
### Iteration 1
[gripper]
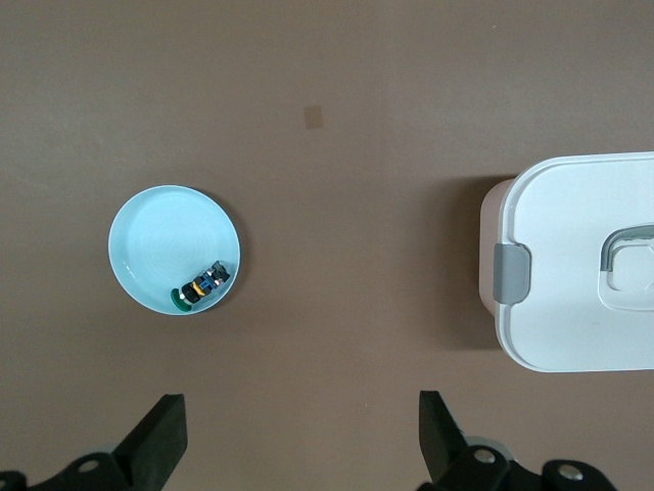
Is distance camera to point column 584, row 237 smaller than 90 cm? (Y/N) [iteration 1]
Y.
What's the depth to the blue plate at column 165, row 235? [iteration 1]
56.8 cm.

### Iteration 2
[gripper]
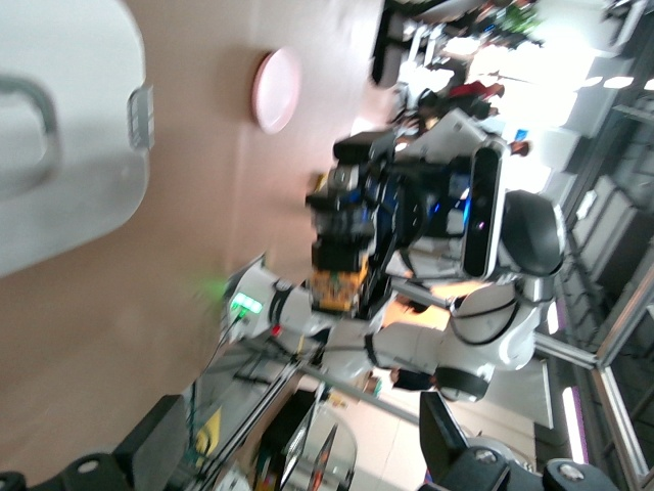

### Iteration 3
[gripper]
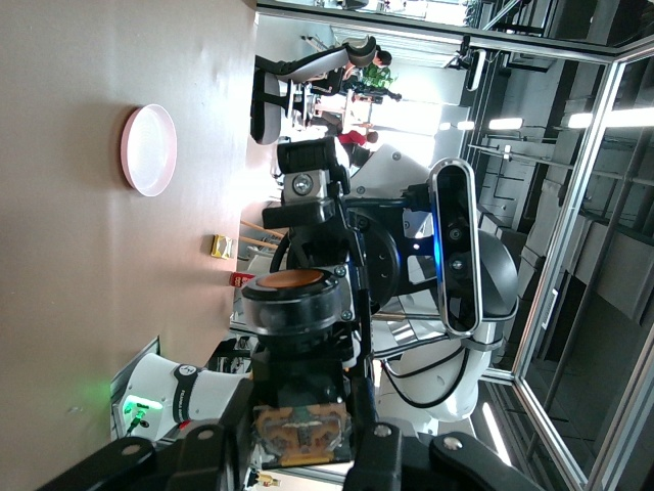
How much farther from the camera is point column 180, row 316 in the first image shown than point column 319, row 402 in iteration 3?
44.4 cm.
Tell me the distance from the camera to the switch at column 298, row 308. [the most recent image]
13.8 cm.

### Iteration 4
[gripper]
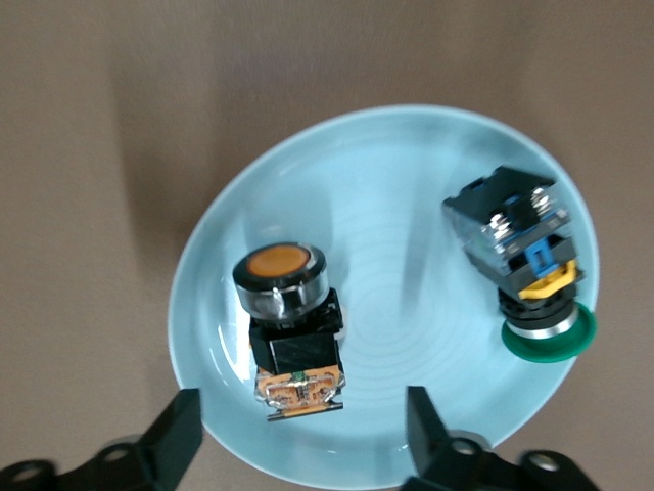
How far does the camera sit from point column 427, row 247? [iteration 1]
56.8 cm.

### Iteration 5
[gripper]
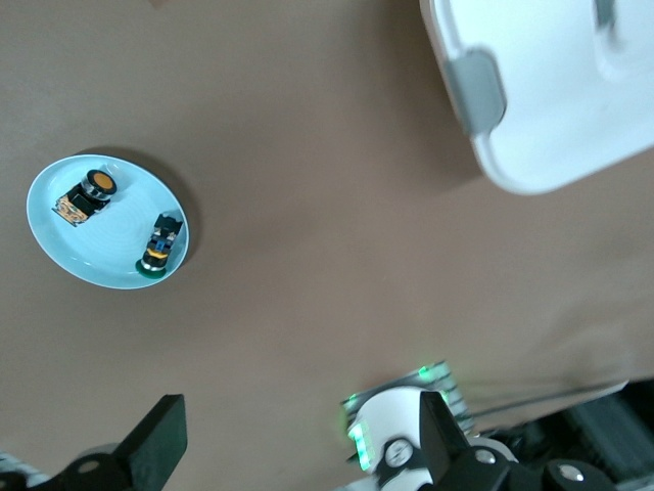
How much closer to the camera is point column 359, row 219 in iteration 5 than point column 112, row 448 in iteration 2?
29.4 cm.
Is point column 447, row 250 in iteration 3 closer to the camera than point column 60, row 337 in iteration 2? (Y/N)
Y.
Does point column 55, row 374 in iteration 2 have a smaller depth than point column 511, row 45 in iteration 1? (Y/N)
N.
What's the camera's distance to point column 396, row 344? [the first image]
59.3 cm.
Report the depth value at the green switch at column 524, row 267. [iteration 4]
14.5 cm.
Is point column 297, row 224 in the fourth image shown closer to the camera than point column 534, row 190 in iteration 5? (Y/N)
Y.
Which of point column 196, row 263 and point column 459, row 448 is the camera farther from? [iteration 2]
Point column 196, row 263.
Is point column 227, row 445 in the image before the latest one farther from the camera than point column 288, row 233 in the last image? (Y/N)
N.
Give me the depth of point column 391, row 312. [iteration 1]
58.4 cm.
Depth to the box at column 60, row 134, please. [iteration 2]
34.9 cm.
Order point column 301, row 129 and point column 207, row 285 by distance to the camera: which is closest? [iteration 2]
Point column 207, row 285.
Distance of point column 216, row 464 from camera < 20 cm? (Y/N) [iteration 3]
Y.
